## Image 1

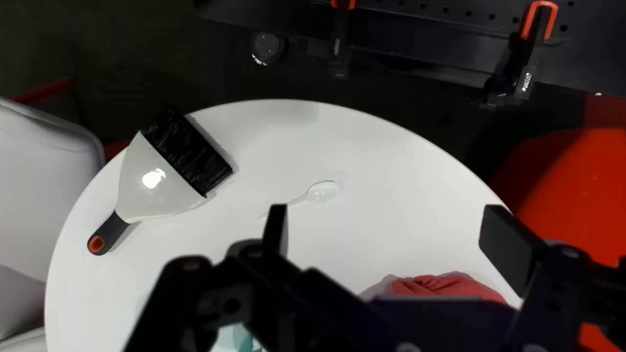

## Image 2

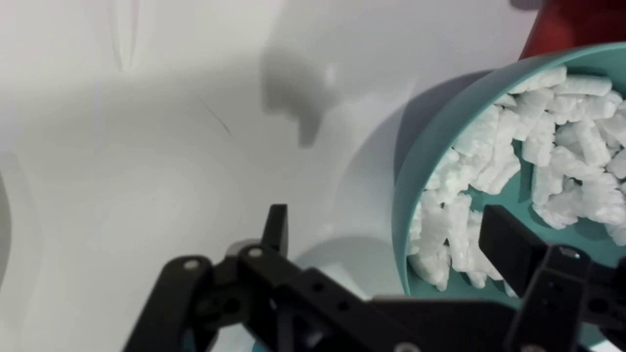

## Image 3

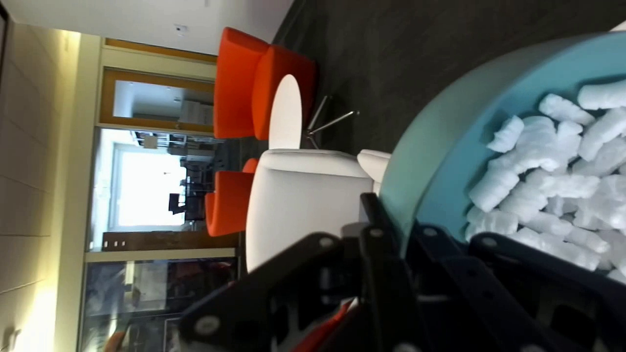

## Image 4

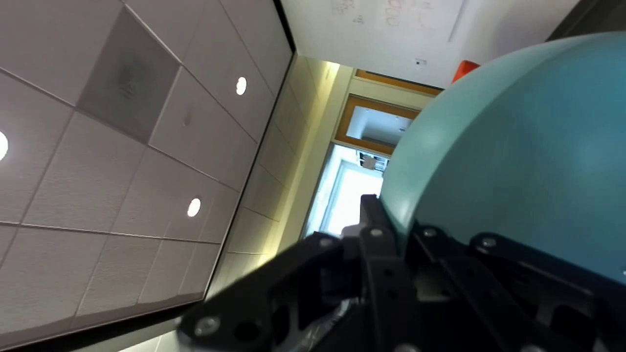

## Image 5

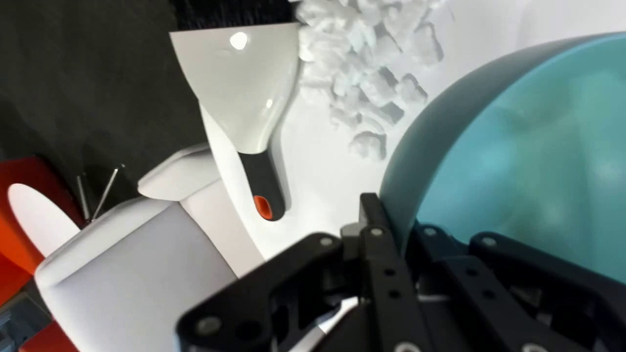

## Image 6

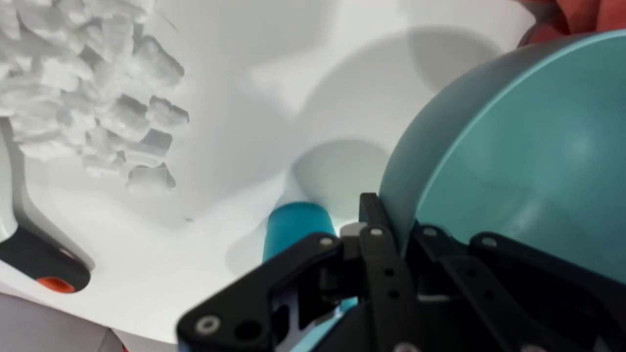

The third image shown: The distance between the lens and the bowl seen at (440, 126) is 137 mm.
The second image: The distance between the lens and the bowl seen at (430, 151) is 169 mm.
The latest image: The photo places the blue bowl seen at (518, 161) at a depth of 210 mm.
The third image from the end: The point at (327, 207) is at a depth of 6010 mm.
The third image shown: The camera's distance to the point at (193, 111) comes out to 5372 mm.
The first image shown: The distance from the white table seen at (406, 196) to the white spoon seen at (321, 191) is 130 mm.
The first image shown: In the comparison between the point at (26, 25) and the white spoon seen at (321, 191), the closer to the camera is the white spoon seen at (321, 191).
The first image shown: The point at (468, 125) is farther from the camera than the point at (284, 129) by 702 mm.
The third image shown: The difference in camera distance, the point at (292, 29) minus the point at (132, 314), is -1789 mm.
